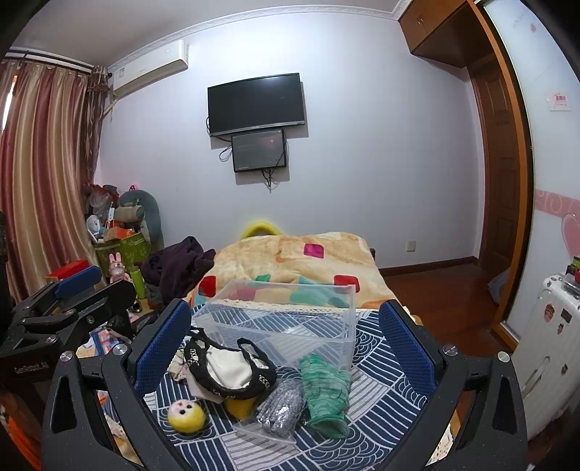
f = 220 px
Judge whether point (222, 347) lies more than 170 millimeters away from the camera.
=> yes
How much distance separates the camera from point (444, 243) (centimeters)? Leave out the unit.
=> 169
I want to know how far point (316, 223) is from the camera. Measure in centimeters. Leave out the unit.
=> 171
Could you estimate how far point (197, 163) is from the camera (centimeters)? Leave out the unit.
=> 162
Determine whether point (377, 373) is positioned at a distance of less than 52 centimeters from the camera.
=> yes
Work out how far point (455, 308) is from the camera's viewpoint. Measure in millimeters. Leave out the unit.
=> 1197
